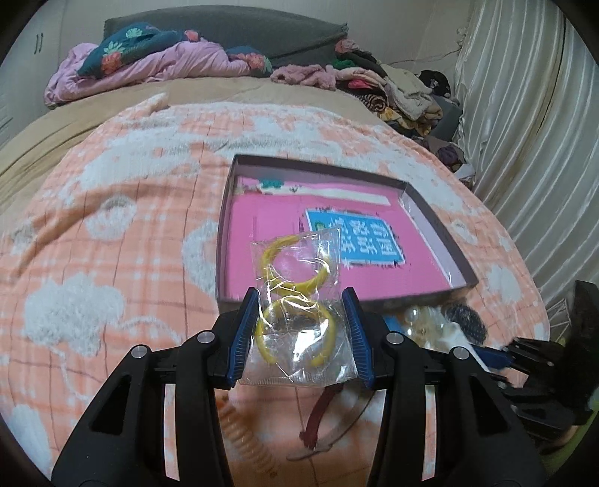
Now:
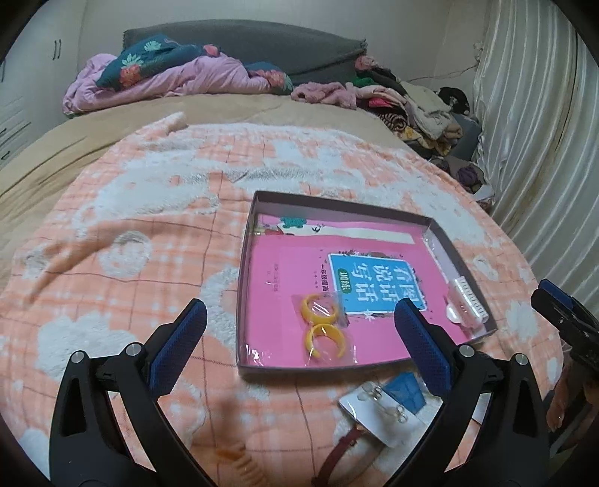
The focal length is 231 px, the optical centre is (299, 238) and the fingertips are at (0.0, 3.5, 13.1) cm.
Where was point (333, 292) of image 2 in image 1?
[310, 242]
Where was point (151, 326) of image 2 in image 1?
[134, 278]
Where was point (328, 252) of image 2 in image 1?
[305, 207]
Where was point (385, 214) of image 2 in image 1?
[361, 177]
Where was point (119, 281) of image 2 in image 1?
[105, 243]
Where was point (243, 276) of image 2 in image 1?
[223, 224]
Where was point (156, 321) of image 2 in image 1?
[139, 274]
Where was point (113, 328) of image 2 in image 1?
[98, 285]
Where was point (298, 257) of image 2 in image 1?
[276, 212]
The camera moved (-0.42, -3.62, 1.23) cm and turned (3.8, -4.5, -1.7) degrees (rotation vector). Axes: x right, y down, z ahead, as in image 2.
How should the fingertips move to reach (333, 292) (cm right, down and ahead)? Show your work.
Same point in image 1: (310, 242)
Lens distortion: small
Without the rotation = (310, 242) rotated by (-3.8, 4.5, 1.7) degrees = (328, 258)
Parallax in y = 258 - 292 = -34 px
Pixels from centre = 258 - 238 = 20 px
Depth = (focal length * move down - pixels from centre * move ahead) / parallax = (231 * (-3.62) - 20 * 1.23) / (-34) = (-836.22 - 24.6) / (-34) = -860.82 / (-34) = 25.3 cm
Right of the camera = (x - centre x) * depth / focal length = (333 - 299) * 25.3 / 231 = 3.7 cm
Down from the camera = (y - centre y) * depth / focal length = (292 - 238) * 25.3 / 231 = 5.9 cm
Offset = (right, down, depth) - fingertips = (3.7, 5.9, 25.3) - (0.0, 3.5, 13.1) = (3.7, 2.4, 12.2) cm
If I closed now, would that point be between the fingertips? no
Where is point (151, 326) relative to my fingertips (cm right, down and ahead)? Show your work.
Same point in image 1: (134, 278)
Lens distortion: too large to triangulate
Depth ≈ 17.2 cm
Right of the camera ≈ -13.8 cm
Down from the camera ≈ 8.2 cm
Offset = (right, down, depth) - fingertips = (-13.8, 8.2, 17.2) - (0.0, 3.5, 13.1) = (-13.8, 4.7, 4.1) cm
If I closed now, would that point be between the fingertips? no
